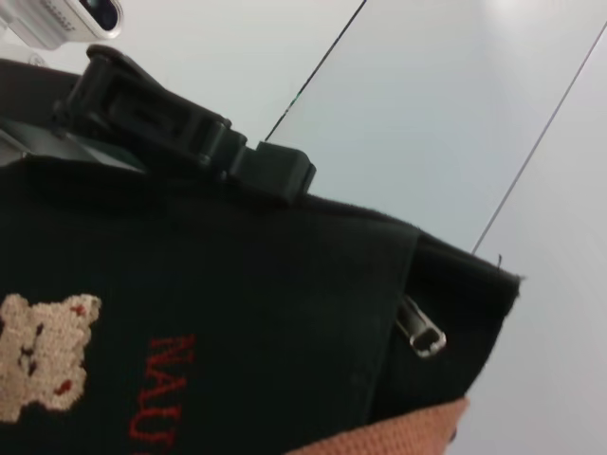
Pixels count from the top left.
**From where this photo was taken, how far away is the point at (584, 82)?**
59.1 centimetres

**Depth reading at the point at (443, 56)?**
70.6 centimetres

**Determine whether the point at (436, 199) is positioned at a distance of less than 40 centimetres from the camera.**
nope

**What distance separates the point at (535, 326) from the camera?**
49.7 centimetres

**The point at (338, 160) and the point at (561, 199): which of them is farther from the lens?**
the point at (338, 160)

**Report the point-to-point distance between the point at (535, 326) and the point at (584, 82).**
26.6 centimetres

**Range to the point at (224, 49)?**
74.0 centimetres

